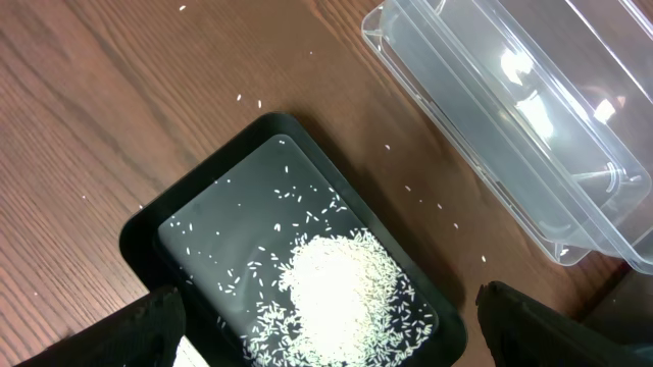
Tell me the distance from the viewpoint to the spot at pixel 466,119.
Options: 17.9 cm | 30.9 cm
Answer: 30.9 cm
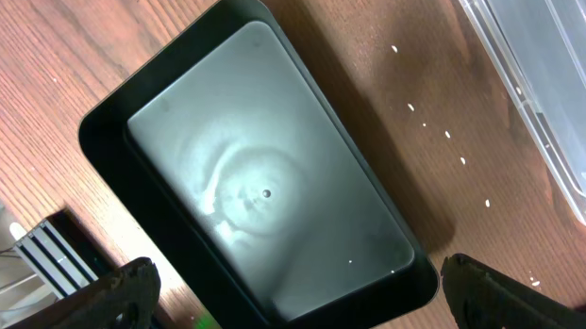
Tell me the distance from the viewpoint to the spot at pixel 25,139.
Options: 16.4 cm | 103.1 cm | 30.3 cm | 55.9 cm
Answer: 30.3 cm
